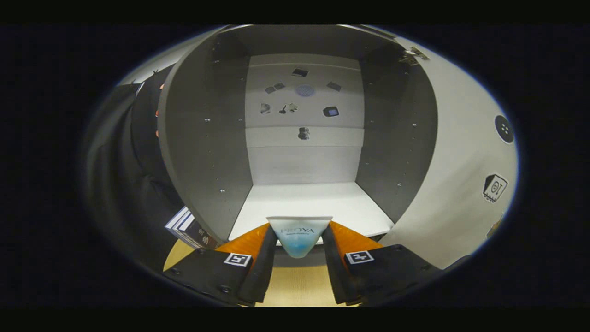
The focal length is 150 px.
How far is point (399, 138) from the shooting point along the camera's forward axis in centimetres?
25.5

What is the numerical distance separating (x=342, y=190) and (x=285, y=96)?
0.377m

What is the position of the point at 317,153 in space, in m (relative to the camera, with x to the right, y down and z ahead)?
(0.061, -0.066, 0.468)

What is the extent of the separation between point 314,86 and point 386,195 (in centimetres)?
39.9

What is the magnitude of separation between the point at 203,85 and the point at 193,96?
3.9 centimetres

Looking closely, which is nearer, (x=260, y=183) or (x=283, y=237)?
(x=283, y=237)

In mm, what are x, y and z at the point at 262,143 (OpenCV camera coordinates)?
(-111, -101, 446)

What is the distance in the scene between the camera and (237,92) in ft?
1.069

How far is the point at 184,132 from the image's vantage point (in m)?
0.159

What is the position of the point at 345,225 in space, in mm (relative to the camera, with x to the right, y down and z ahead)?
(110, 141, 317)

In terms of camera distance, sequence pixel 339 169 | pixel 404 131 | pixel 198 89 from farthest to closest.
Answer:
pixel 339 169
pixel 404 131
pixel 198 89

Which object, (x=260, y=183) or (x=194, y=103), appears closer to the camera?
(x=194, y=103)

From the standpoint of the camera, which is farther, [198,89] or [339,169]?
[339,169]

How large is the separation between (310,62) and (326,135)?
0.933 ft

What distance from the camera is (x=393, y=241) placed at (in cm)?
25.4

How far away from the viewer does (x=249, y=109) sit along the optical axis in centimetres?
40.3

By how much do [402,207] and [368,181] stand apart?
0.567ft

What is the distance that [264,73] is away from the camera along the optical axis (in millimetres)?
356

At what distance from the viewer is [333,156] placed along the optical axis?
0.472 metres

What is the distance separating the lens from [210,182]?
23.6cm

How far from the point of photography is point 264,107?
0.403 metres

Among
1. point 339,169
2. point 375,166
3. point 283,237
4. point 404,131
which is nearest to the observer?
point 283,237

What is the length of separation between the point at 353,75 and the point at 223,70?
37.5 cm
